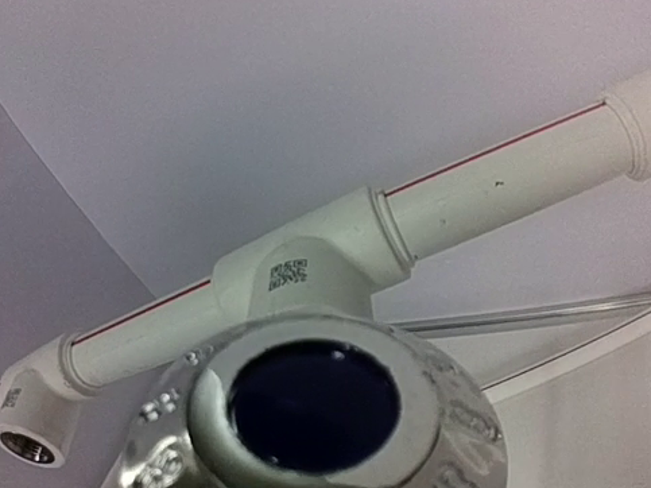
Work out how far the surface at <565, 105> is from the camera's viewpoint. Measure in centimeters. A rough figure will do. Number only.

40

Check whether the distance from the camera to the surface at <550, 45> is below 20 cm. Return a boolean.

false

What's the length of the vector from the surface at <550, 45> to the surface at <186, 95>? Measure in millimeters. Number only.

428

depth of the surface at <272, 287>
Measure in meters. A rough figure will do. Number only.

0.13

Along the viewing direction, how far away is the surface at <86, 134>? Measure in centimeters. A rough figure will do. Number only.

67

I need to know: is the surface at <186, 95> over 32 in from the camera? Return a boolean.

false

